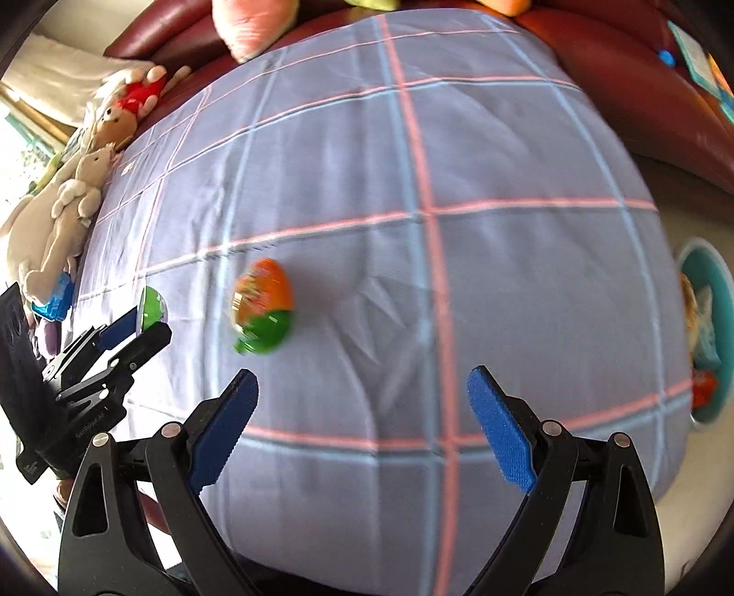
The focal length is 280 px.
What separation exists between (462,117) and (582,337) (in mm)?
195

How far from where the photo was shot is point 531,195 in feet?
0.54

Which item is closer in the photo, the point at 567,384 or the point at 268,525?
the point at 567,384

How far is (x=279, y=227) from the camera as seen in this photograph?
21.5 centimetres

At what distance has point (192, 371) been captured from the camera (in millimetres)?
204

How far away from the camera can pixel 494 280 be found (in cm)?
15.8

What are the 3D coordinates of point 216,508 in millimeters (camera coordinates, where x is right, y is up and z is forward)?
(-125, -181, 165)

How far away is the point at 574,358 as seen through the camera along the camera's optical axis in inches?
5.18

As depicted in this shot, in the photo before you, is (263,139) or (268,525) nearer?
(268,525)

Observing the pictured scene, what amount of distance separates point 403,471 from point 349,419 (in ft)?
0.15

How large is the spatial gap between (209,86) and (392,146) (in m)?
0.47

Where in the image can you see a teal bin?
[707, 330]

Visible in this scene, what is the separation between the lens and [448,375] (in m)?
0.15

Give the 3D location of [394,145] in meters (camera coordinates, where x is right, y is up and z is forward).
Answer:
(0.026, 0.122, 0.206)

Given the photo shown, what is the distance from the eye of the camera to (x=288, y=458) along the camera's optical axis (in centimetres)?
16.4

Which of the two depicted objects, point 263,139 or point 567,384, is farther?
point 263,139

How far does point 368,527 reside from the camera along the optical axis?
0.451 ft

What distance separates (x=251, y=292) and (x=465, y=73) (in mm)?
294
